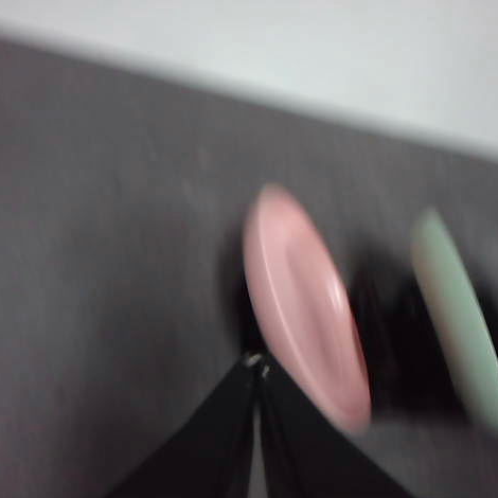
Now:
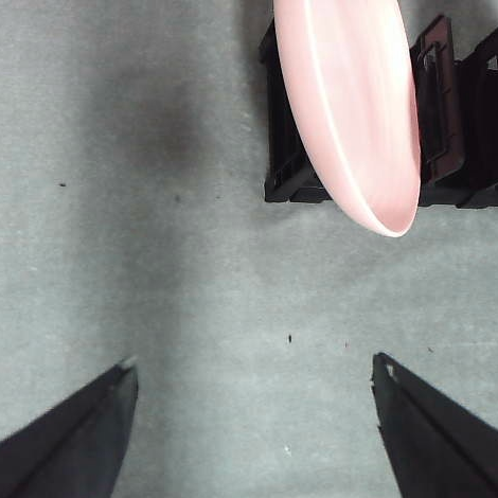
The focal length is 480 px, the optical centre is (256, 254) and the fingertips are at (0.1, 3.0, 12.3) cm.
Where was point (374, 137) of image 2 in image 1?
[326, 353]
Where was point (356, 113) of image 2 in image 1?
[309, 334]
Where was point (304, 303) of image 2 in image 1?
out of view
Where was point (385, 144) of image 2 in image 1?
[336, 359]
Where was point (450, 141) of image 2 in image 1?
[387, 359]
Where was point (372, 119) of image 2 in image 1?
[323, 341]
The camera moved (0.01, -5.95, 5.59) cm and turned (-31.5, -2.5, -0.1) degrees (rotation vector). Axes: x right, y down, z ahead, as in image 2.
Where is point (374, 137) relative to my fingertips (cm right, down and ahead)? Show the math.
Match in image 1: (326, 353)
Lens distortion: small
Without the rotation = (326, 353) rotated by (31.5, 2.5, 0.1) degrees = (351, 81)
Disparity in y = 81 - 137 = -56 px
Pixels from centre = 81 - 254 = -173 px
Depth = (focal length · move down - pixels from centre · move ahead) / disparity = (480 · (-5.95) - (-173) · 5.59) / (-56) = (-2856 - (-967.07)) / (-56) = -1888.93 / (-56) = 33.7 cm
Right of the camera = (x - centre x) · depth / focal length = (374 - 256) · 33.7 / 480 = 8.3 cm
Down from the camera = (y - centre y) · depth / focal length = (137 - 254) · 33.7 / 480 = -8.2 cm
From the fingertips = (right, down, depth) - fingertips = (8.3, -8.2, 33.7) - (0.1, 3.0, 12.3) = (8.2, -11.2, 21.4) cm
Between the fingers? no
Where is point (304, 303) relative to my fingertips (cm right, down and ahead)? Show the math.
Match in image 1: out of view, so can't triangulate
Depth by eye ≈ 34.3 cm
Right of the camera = (x - centre x) · depth / focal length = (304 - 256) · 34.3 / 480 = 3.4 cm
Down from the camera = (y - centre y) · depth / focal length = (303 - 254) · 34.3 / 480 = 3.5 cm
From the fingertips = (right, down, depth) - fingertips = (3.4, 3.5, 34.3) - (0.1, 3.0, 12.3) = (3.3, 0.5, 22.0) cm
Between the fingers? no
